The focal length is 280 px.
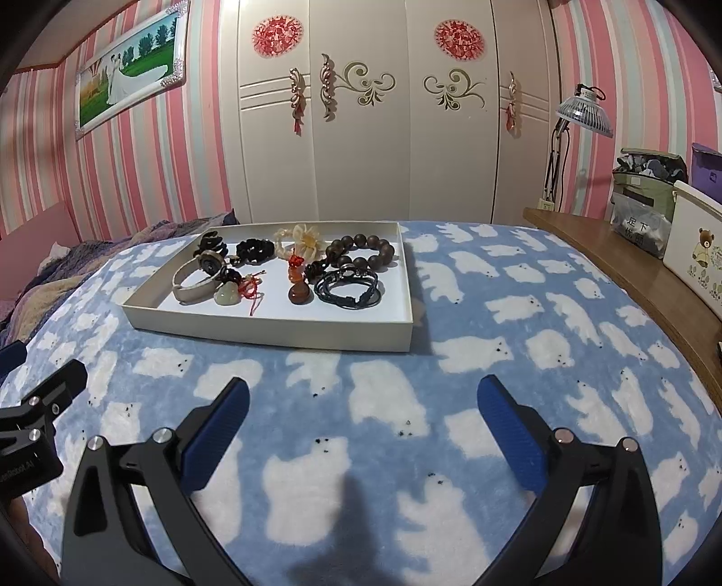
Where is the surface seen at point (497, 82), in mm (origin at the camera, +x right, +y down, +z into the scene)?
(594, -929, 831)

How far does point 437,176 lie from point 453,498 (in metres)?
1.185

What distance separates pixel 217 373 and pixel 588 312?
0.418 m

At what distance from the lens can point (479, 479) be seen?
13.5 centimetres

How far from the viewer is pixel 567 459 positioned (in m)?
0.049

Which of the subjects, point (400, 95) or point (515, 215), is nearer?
point (400, 95)

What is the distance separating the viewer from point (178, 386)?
0.196 m

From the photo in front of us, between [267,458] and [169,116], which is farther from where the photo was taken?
[169,116]

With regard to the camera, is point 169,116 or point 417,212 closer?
point 417,212

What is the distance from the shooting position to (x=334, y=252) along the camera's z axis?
36.0cm

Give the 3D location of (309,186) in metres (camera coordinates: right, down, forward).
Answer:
(-0.222, -0.466, 1.106)

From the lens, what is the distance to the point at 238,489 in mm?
130

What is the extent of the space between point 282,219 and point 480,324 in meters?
1.097

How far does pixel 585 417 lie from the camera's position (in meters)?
0.155

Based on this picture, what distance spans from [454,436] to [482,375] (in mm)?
65

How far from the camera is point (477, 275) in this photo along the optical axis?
1.119 feet

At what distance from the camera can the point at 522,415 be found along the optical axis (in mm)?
73

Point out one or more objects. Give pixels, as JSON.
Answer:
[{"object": "dark brown wooden bead bracelet", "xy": [361, 253]}]
